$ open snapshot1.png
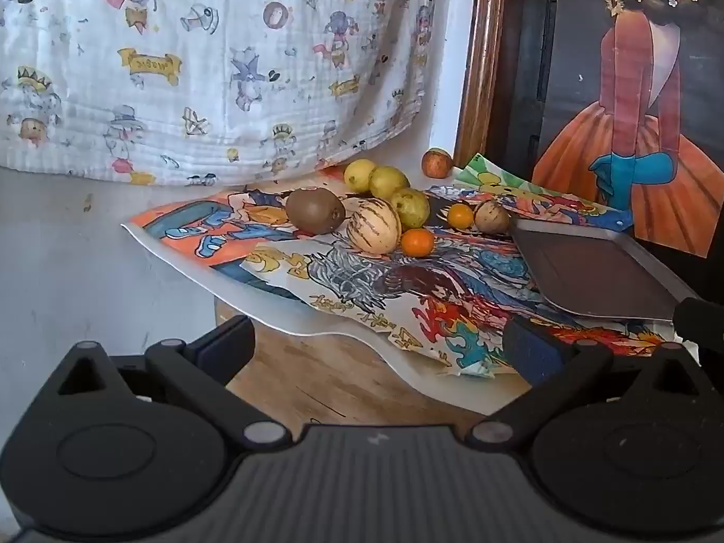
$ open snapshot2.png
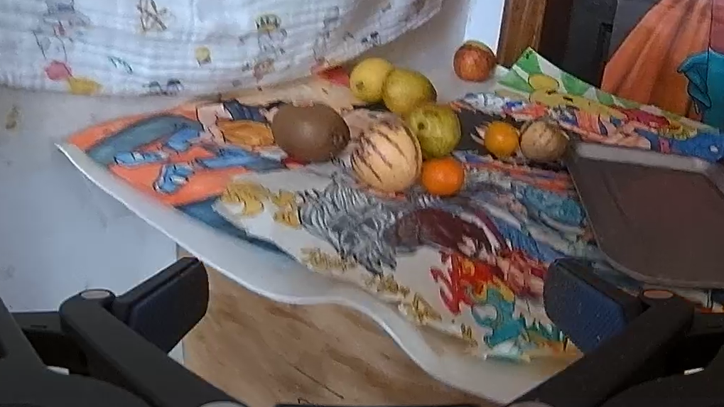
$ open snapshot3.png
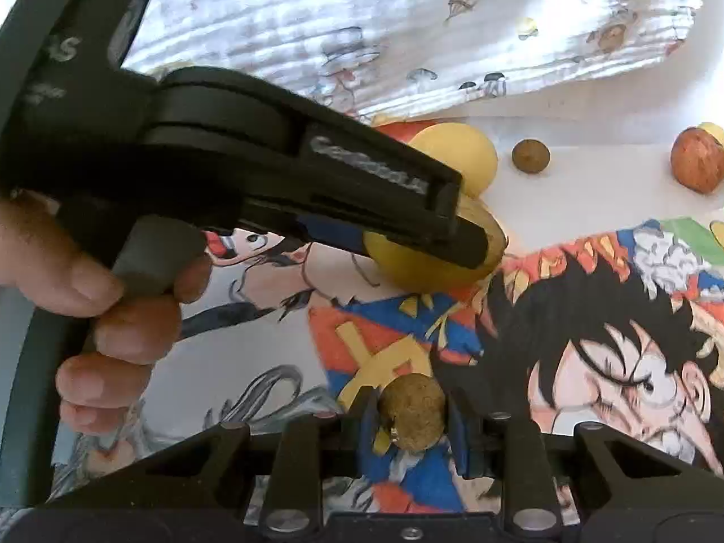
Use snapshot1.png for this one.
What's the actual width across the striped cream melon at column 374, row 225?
Something like 5.3 cm.
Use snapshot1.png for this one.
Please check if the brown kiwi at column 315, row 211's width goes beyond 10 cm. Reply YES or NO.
NO
